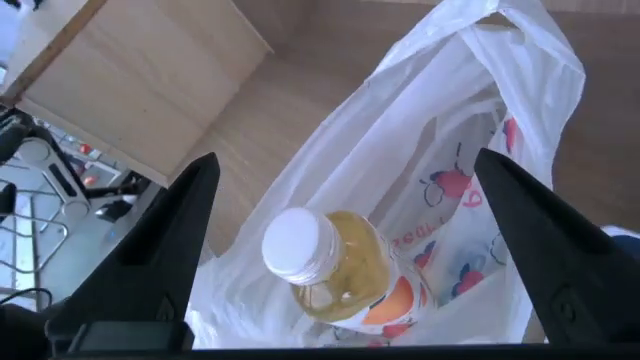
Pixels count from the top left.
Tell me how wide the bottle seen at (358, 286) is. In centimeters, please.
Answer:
~6.3cm
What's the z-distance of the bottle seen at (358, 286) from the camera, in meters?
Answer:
~0.188m
